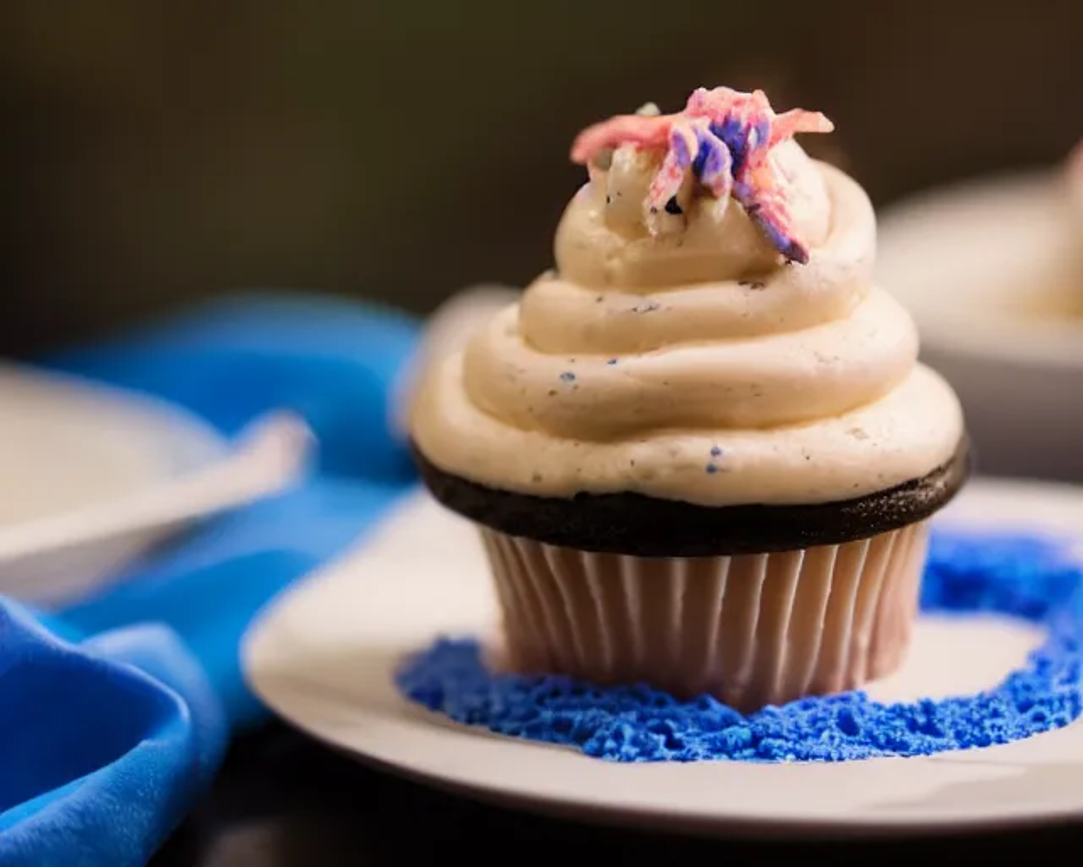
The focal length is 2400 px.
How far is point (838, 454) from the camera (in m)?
0.331
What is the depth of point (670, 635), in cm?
35.0
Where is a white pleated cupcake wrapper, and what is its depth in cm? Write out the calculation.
Position in the image: (713, 617)
Endpoints: (503, 617), (916, 613)
Span in pixels = sqrt((916 - 503)^2 + (617 - 613)^2) = 413 px
True span ≈ 6.0 cm
Depth = focal length * true span / span in pixels = 2400 * 6.0 / 413 = 34.9 cm
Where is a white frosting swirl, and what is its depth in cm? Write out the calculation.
Position in the image: (698, 361)
Endpoints: (434, 376), (916, 346)
Span in pixels = sqrt((916 - 434)^2 + (376 - 346)^2) = 483 px
True span ≈ 6.8 cm
Depth = focal length * true span / span in pixels = 2400 * 6.8 / 483 = 33.8 cm
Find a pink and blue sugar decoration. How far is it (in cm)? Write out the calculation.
Position in the image: (714, 156)
Endpoints: (586, 129), (779, 176)
Span in pixels = sqrt((779 - 586)^2 + (176 - 129)^2) = 199 px
True span ≈ 2.8 cm
Depth = focal length * true span / span in pixels = 2400 * 2.8 / 199 = 33.8 cm
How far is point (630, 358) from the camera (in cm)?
33.7
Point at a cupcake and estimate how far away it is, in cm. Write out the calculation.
Position in the image: (701, 424)
Endpoints: (701, 93), (701, 693)
Span in pixels = 693 - 93 = 600 px
True span ≈ 8.5 cm
Depth = focal length * true span / span in pixels = 2400 * 8.5 / 600 = 34.0 cm
